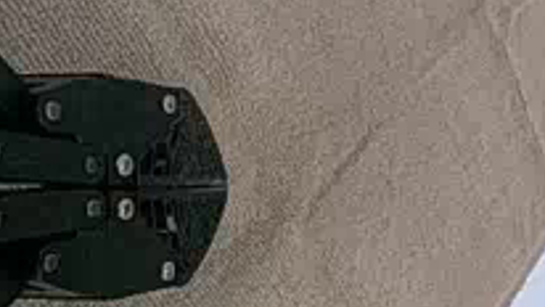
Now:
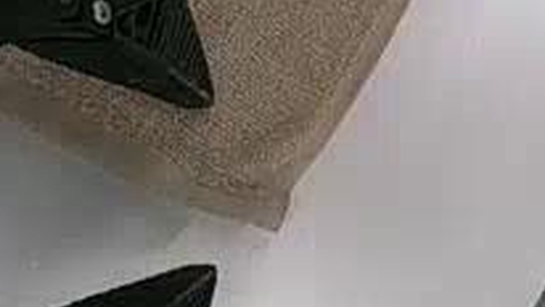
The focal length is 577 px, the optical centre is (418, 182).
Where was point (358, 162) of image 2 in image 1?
out of view
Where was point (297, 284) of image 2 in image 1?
out of view
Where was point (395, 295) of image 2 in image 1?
out of view
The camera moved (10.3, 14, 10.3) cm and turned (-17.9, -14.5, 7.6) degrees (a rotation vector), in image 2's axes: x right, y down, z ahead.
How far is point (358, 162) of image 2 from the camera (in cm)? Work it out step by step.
In image 1: out of view, so can't triangulate
Estimated depth ~ 24.2 cm
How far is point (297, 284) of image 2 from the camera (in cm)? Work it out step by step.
In image 1: out of view, so can't triangulate
Estimated depth ~ 23.4 cm
